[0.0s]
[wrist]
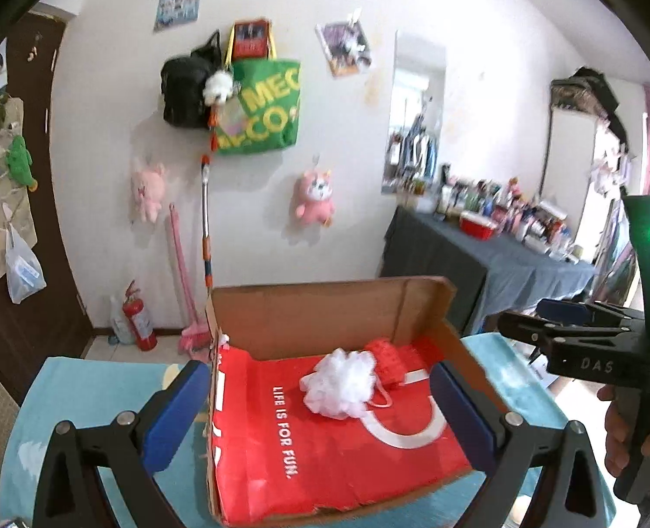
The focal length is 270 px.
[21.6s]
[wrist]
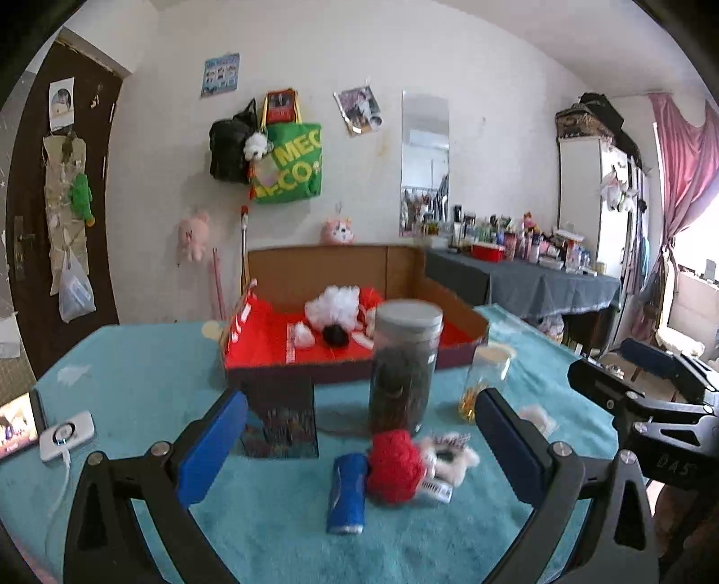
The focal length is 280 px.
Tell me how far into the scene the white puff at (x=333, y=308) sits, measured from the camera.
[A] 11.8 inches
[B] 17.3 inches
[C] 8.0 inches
[B] 17.3 inches
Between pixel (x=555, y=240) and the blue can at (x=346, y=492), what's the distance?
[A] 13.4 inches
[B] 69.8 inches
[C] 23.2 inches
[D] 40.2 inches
[B] 69.8 inches
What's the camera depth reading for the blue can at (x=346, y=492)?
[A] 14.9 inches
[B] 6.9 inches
[B] 6.9 inches
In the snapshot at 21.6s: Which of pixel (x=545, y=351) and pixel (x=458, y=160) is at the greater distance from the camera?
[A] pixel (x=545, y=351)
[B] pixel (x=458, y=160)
[B] pixel (x=458, y=160)
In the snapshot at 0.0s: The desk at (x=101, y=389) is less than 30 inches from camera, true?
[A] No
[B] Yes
[B] Yes
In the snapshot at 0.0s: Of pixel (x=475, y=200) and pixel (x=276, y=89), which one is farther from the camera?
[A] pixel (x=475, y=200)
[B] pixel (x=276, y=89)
[A] pixel (x=475, y=200)
